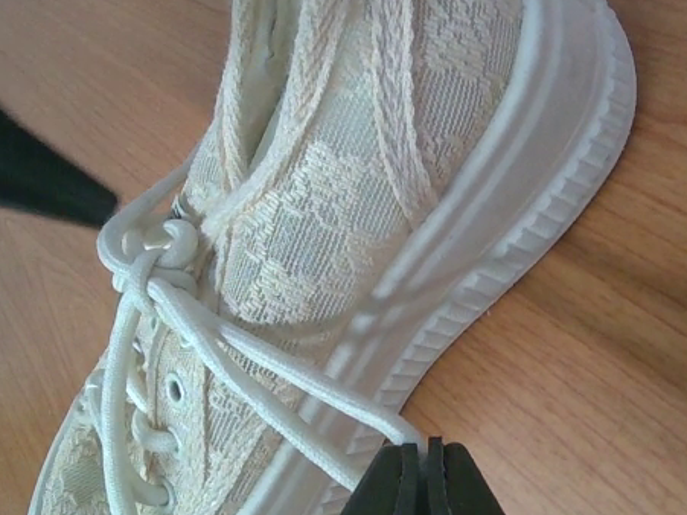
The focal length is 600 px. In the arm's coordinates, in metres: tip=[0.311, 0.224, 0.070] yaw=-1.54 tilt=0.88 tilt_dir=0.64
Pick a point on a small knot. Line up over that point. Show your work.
Small knot: pixel (140, 268)
Spot straight below the gripper: (568, 452)
Error right in the picture ≈ -0.070 m
Error up in the picture ≈ 0.039 m
Picture right, in the arm's axes = (cos(yaw), sin(yaw)) = (cos(-1.54), sin(-1.54)) = (0.031, -1.000)
Picture up, in the arm's axes = (-sin(yaw), cos(yaw)) = (1.000, 0.031)
Move = error right × picture right + error up × picture up = -0.070 × (0.031, -1.000) + 0.039 × (1.000, 0.031) = (0.037, 0.071) m
New position = tip + move = (0.311, 0.224) + (0.037, 0.071) = (0.348, 0.295) m
Length of the move = √(0.037² + 0.071²) = 0.080 m
Lined up already (within 0.02 m)? 0.080 ≥ 0.02, so no
